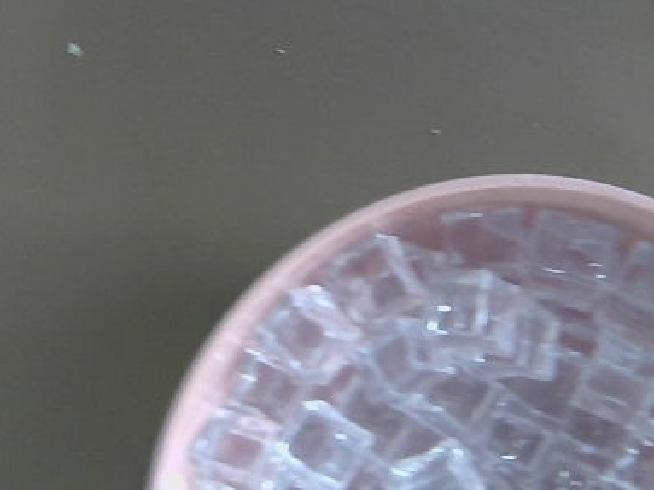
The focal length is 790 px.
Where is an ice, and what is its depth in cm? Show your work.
Pixel: (308, 337)
Edge pixels: (277, 308), (343, 364)
Size in pixels = sqrt((343 - 277)^2 + (364 - 308)^2) = 87 px
True size: about 2.8 cm
Distance from the camera = focal length * true size / size in pixels = 790 * 2.8 / 87 = 25.4 cm
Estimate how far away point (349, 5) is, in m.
0.320
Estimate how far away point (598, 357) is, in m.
0.244
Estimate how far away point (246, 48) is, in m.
0.321
